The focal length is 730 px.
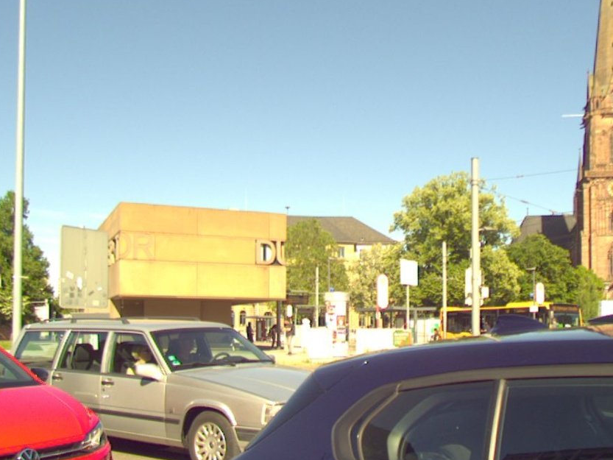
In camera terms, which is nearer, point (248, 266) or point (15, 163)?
point (15, 163)

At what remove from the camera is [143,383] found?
725cm

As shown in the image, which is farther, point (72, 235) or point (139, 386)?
point (72, 235)

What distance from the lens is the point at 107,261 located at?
1557 centimetres

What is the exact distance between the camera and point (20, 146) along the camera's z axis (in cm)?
1671

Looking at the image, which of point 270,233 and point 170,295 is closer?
point 170,295

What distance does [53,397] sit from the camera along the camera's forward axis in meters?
5.30

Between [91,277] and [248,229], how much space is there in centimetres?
2524

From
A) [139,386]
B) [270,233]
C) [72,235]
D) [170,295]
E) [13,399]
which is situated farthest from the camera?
[270,233]

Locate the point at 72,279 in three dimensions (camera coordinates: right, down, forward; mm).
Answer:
(-4701, 982, 14791)

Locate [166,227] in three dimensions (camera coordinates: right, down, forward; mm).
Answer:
(-7320, -65, 38708)

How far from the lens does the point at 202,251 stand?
39289mm

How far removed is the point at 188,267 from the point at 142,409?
3209 cm

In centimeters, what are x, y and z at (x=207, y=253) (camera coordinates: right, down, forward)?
(-527, 127, 3936)

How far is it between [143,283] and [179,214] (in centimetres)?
407

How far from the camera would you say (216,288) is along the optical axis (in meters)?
39.3

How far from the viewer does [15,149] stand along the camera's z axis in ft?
54.6

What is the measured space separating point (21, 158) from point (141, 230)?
21721mm

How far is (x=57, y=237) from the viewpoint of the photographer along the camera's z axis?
14558mm

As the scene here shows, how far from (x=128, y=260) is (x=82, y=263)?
2362 centimetres

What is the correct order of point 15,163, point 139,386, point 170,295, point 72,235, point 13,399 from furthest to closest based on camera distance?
point 170,295 > point 15,163 > point 72,235 > point 139,386 > point 13,399

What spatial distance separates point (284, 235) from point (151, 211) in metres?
7.43

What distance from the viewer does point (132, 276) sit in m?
37.7
